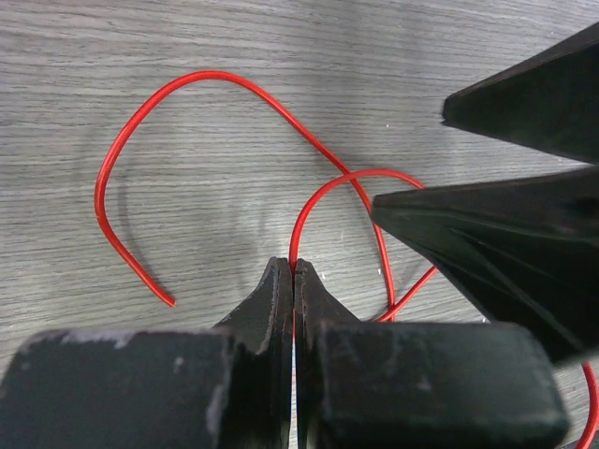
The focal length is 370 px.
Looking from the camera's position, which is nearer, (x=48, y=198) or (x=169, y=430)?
(x=169, y=430)

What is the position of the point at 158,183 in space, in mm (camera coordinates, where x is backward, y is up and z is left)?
(-151, 18, 58)

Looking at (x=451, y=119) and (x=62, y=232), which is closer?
(x=62, y=232)

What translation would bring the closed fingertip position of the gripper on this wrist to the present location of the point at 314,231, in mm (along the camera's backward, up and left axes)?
(-33, 16, -11)

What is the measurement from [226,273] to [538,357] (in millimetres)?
145

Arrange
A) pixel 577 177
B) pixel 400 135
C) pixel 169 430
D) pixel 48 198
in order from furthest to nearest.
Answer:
pixel 400 135
pixel 48 198
pixel 577 177
pixel 169 430

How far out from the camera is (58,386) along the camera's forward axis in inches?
1.22

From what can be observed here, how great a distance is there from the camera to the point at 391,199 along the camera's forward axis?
13.3 cm

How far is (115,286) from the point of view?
149 mm

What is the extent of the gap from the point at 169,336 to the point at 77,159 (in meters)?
0.132

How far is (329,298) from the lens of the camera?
102 millimetres

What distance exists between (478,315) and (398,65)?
0.162 meters

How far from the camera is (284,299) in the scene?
10.3 cm

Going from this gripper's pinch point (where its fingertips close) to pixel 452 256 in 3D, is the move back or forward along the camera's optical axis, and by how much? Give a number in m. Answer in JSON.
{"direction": "back", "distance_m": 0.020}

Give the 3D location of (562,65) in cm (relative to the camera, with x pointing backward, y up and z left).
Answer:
(-12.6, 5.6, -9.1)

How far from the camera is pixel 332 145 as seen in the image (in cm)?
18.1

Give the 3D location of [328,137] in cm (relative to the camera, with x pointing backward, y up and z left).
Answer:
(-17.9, 4.4, -1.3)

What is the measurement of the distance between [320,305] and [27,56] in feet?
0.440

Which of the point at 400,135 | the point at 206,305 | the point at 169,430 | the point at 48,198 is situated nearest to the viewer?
the point at 169,430

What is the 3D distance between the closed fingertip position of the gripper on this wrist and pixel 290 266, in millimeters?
8

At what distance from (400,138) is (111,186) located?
0.465 ft

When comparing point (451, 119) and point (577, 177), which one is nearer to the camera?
point (577, 177)

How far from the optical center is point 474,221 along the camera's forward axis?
0.341 ft

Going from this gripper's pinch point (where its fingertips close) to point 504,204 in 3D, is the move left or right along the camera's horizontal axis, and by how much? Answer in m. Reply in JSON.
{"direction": "right", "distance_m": 0.056}

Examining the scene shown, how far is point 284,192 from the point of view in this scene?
6.84 inches

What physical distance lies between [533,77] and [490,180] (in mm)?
101

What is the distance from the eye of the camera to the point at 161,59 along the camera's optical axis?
5.75 inches
